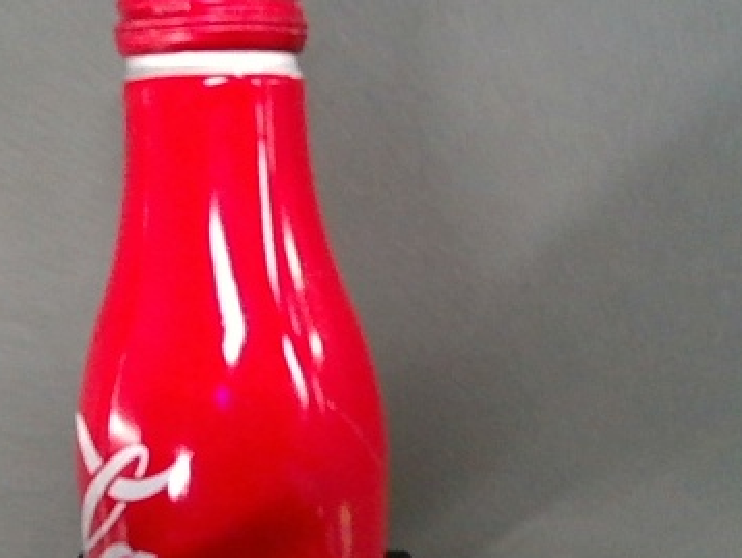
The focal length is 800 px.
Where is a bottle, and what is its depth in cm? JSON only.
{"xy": [231, 434], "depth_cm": 10.1}
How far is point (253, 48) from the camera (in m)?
0.101
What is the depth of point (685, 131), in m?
0.156
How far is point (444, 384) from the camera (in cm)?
16.6
